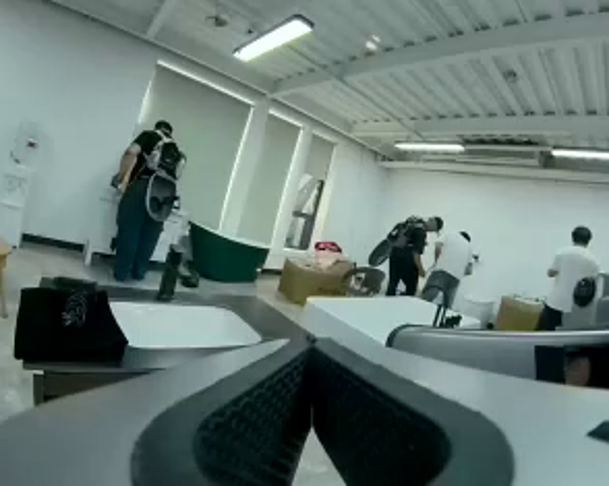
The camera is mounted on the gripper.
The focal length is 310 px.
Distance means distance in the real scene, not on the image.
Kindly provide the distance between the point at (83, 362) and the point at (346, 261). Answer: 149.8 inches
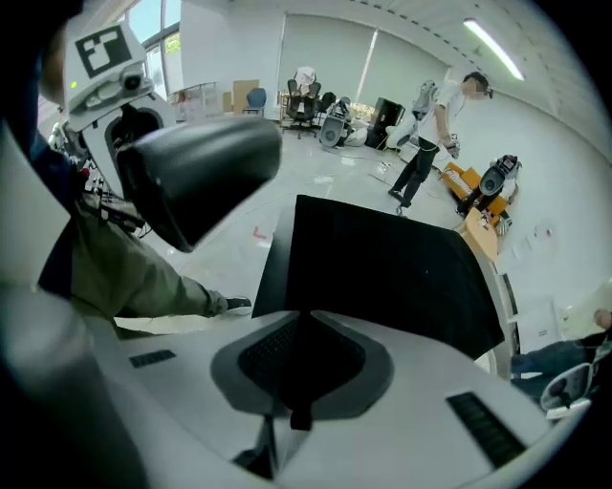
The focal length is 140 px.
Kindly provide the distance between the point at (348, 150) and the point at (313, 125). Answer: 42.9 inches
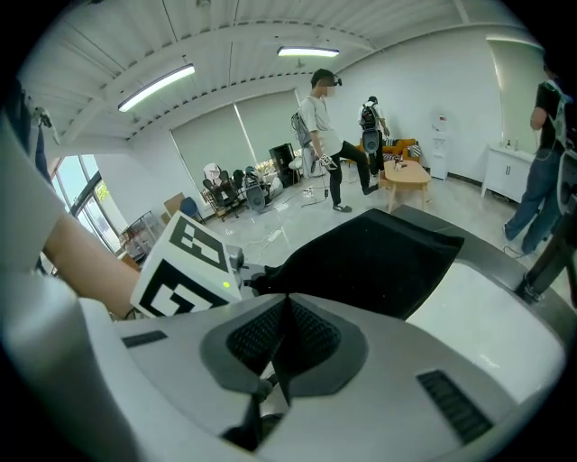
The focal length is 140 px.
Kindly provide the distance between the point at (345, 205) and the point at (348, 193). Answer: 15.8 inches
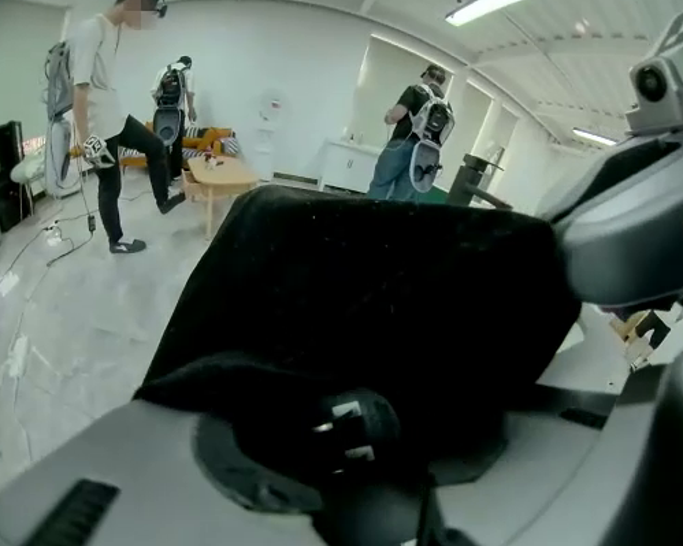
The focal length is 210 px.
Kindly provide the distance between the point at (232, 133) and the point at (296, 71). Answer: 51.5 inches
